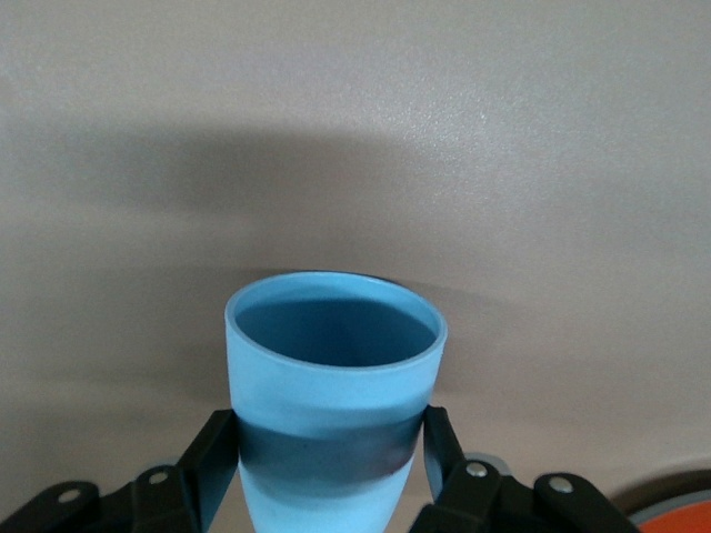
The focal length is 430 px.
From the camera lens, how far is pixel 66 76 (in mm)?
163

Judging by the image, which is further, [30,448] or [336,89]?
[30,448]

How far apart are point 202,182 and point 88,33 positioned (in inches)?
2.63

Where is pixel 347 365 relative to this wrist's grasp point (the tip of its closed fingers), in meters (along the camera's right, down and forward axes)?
(0.006, -0.016, 0.028)

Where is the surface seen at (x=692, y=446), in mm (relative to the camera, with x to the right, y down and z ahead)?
(161, 86, 206)

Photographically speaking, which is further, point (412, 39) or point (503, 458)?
point (503, 458)

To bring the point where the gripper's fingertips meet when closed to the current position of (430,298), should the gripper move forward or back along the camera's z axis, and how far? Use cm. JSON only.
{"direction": "forward", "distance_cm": 2.3}

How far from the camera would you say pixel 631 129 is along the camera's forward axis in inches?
6.66

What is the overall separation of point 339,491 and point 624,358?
0.143 meters

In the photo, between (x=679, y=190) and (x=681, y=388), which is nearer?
(x=679, y=190)

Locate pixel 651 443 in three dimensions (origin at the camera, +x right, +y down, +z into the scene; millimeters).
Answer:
(141, 85, 205)

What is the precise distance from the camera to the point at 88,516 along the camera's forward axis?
10.0 cm

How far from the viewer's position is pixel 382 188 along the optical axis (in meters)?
0.175

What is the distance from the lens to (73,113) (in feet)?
0.547

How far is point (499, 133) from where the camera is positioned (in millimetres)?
170

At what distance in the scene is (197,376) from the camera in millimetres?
196

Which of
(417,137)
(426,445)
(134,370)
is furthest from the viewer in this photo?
(134,370)

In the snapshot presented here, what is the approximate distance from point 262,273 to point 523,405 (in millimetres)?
135

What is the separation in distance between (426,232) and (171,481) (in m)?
0.125

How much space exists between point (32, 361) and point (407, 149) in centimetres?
19.1

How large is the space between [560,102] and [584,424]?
0.481 ft

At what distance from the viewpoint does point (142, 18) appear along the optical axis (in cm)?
15.8

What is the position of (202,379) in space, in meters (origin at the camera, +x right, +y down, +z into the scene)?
(-0.071, 0.051, 0.197)

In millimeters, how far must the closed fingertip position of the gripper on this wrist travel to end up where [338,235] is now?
75

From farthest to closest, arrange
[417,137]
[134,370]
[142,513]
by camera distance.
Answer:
[134,370], [417,137], [142,513]

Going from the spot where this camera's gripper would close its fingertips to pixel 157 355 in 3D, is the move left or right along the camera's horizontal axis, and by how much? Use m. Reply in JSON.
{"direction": "left", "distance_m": 0.080}

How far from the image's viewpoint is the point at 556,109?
0.167 m
